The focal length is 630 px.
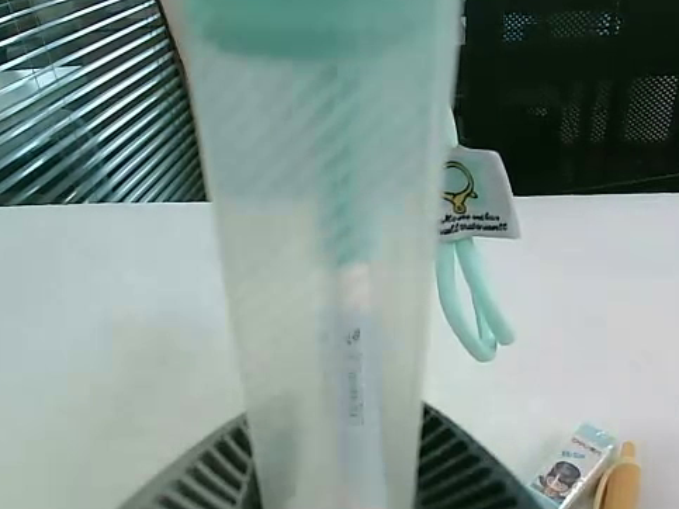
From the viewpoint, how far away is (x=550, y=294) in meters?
0.340

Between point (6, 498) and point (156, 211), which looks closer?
point (6, 498)

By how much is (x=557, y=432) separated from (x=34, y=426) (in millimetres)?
252

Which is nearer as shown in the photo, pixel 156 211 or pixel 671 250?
pixel 671 250

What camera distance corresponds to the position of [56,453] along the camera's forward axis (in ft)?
0.979

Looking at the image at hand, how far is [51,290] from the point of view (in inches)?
16.88

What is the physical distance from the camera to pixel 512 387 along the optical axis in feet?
0.955

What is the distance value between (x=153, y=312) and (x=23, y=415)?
91 millimetres

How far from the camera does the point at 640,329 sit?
0.306m

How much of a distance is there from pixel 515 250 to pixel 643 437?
0.148 m

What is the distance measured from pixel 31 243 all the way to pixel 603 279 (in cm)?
41.0

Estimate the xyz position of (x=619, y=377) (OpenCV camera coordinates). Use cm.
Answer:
(12.6, 5.5, 28.4)

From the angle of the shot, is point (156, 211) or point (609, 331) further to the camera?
point (156, 211)

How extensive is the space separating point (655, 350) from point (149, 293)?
11.38 inches

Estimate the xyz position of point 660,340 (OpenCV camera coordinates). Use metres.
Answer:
(0.150, 0.041, 0.297)

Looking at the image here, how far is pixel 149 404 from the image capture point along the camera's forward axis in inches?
12.41

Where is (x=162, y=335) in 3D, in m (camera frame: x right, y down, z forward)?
(-0.102, 0.047, 0.363)

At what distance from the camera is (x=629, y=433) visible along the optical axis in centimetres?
25.8

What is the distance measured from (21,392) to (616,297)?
1.051ft

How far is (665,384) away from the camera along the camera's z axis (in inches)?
10.84

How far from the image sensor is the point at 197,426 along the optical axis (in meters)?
0.296
